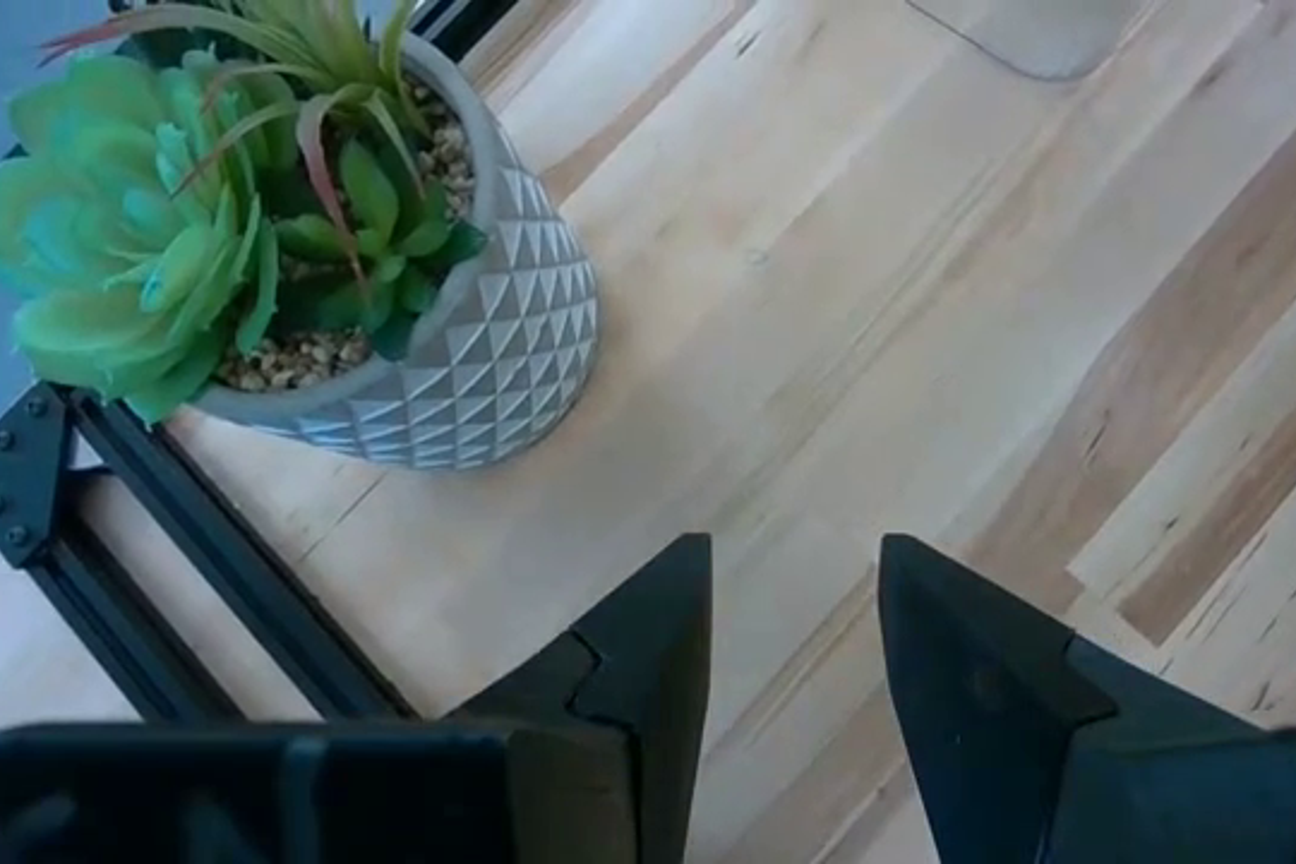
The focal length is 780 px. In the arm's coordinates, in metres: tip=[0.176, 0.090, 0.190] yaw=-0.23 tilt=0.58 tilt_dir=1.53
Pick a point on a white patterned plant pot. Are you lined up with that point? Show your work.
White patterned plant pot: at (447, 409)
Spot straight below the gripper: (829, 599)
Offset right in the picture: about -0.122 m
Offset up in the picture: about 0.060 m
Picture right, in the arm's axes = (cos(yaw), sin(yaw)) = (cos(-0.23), sin(-0.23)) = (0.974, -0.228)
Picture up, in the arm's axes = (-sin(yaw), cos(yaw)) = (0.228, 0.974)
Move = offset right * picture right + offset up * picture up = -0.122 * (0.974, -0.228) + 0.060 * (0.228, 0.974) = (-0.105, 0.086) m
New position = tip + move = (0.176, 0.090) + (-0.105, 0.086) = (0.071, 0.176) m
Length of the move = sqrt((-0.105)^2 + 0.086^2) = 0.136 m
Lined up (within 0.02 m)? 0.136 >= 0.02, so no
